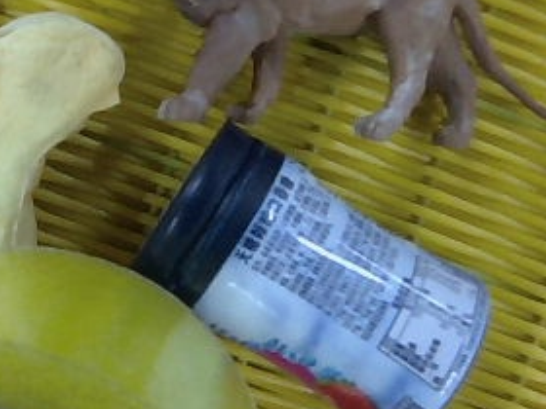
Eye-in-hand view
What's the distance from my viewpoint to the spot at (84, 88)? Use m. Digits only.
0.207
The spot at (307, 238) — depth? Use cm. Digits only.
21.2
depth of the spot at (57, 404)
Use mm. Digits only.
164
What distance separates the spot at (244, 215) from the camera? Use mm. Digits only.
209
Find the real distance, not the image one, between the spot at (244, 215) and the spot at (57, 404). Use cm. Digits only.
6.5
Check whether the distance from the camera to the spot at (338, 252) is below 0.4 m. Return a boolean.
True
